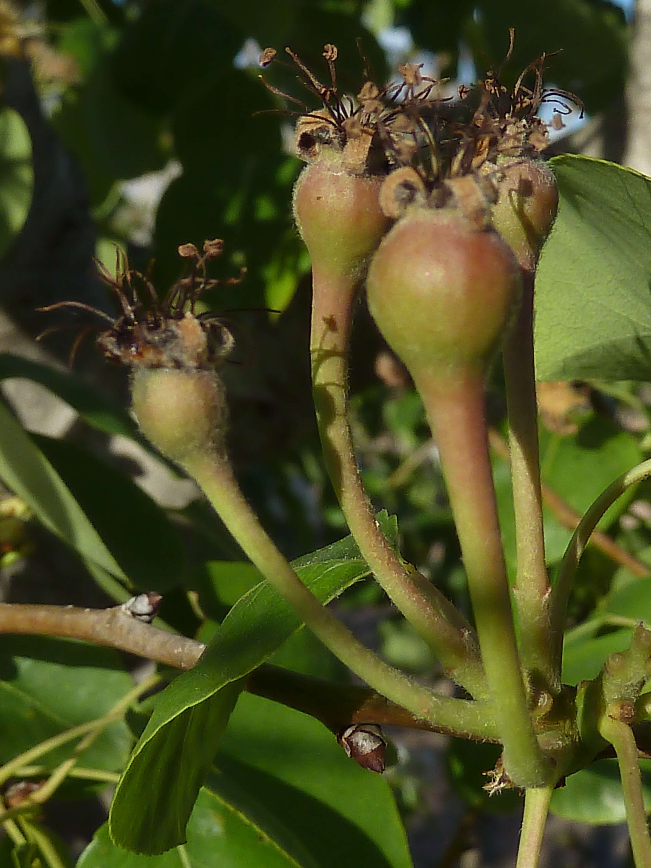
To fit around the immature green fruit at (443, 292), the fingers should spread 1.1 cm.
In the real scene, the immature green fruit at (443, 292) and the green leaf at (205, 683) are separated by 3.6 cm, point to point.
